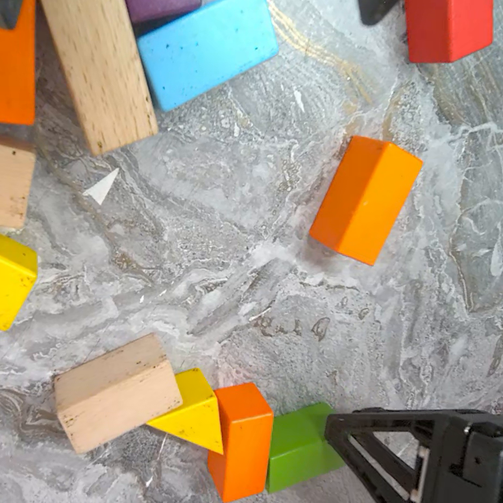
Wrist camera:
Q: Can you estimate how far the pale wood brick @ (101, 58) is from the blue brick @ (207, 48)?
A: Approximately 4.4 centimetres
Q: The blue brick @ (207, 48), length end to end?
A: Approximately 5.8 centimetres
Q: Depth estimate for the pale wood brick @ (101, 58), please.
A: Approximately 16.6 centimetres
